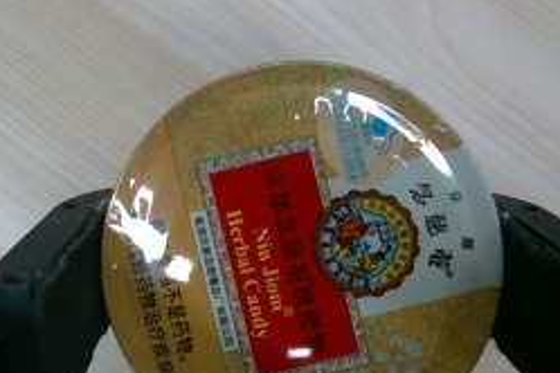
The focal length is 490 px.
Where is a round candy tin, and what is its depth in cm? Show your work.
Location: (302, 255)
Opposite edges: (104, 260), (500, 260)
Apparent span = 500 - 104 = 396 px
Physical span ≈ 6.0 cm
Depth = focal length · physical span / apparent span = 490 · 6.0 / 396 = 7.4 cm
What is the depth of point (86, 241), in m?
0.075
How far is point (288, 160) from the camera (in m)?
0.074
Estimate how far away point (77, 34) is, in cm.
15.7
